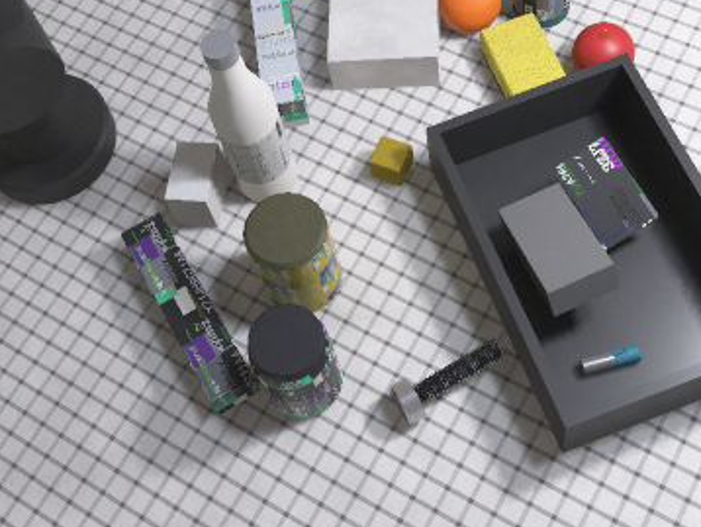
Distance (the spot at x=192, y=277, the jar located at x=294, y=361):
17.0 cm
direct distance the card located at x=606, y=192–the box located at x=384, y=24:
27.8 cm
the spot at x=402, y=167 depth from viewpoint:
111.2 cm
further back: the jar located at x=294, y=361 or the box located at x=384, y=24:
The box
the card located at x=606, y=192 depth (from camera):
105.2 cm
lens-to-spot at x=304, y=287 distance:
103.5 cm
